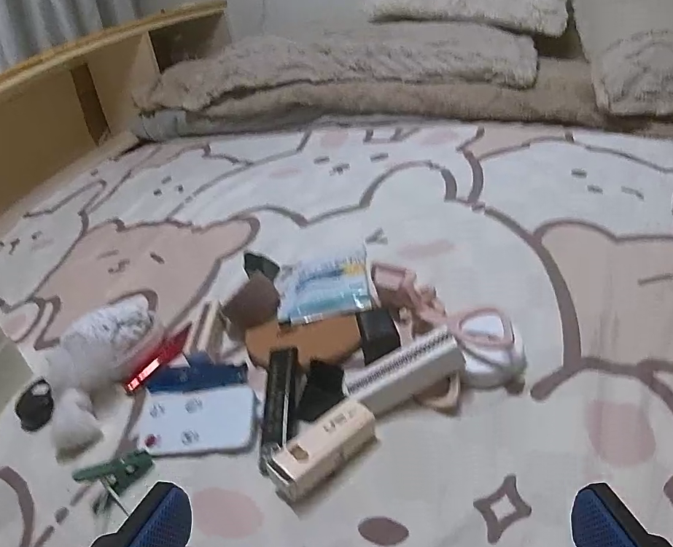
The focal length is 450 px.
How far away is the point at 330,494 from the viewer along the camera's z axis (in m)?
0.204

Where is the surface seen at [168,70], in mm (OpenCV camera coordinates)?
(-416, -514, 981)

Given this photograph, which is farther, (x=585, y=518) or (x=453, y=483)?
(x=453, y=483)

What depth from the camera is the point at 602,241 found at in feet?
1.130

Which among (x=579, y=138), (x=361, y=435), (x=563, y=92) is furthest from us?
(x=563, y=92)

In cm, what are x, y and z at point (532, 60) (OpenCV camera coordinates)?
(32.3, -38.9, 67.3)

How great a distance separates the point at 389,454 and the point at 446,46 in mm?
725

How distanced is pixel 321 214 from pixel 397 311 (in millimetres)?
212

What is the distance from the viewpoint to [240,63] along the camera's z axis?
81.7cm

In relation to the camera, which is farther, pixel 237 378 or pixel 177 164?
pixel 177 164

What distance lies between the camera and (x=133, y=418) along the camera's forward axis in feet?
0.945

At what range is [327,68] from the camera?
768 mm

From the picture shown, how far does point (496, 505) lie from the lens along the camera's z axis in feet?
0.588

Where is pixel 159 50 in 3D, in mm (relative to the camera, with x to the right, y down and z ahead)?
(-584, -748, 1269)

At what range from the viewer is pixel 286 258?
16.80 inches

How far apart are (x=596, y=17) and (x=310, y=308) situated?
2.753 feet

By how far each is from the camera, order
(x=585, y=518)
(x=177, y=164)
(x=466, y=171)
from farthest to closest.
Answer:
(x=177, y=164) → (x=466, y=171) → (x=585, y=518)

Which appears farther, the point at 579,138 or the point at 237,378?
the point at 579,138

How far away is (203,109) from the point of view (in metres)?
0.865

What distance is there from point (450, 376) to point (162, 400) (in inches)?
7.26

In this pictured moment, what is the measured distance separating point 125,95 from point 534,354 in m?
1.194

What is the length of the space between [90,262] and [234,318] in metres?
0.328

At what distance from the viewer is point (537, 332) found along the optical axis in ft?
0.895
